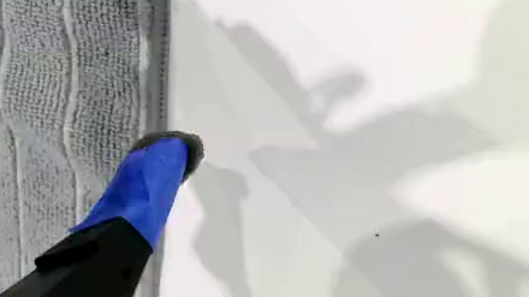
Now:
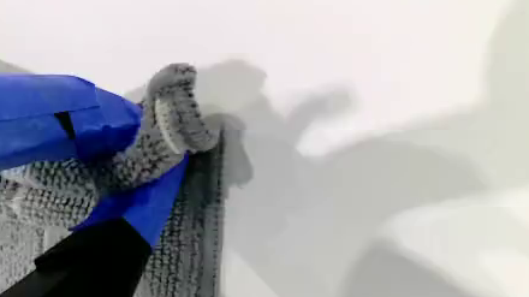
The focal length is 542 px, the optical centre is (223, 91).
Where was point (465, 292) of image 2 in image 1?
[392, 196]
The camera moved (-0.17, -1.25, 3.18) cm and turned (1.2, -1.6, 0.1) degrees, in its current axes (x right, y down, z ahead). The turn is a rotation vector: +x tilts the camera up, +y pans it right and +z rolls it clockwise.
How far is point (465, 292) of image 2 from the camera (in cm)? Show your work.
Same point in image 1: (392, 196)
Lens distortion: small
With the camera's turn undone = (392, 196) rotated by (-1.2, 1.6, -0.1) degrees = (410, 209)
Disparity in y = 209 - 292 = -83 px
Pixels from centre = 209 - 91 = 118 px
Depth = (focal length * move down - pixels from centre * move ahead) / disparity = (542 * (-1.25) - 118 * 3.18) / (-83) = (-677.5 - 375.24) / (-83) = -1052.74 / (-83) = 12.7 cm
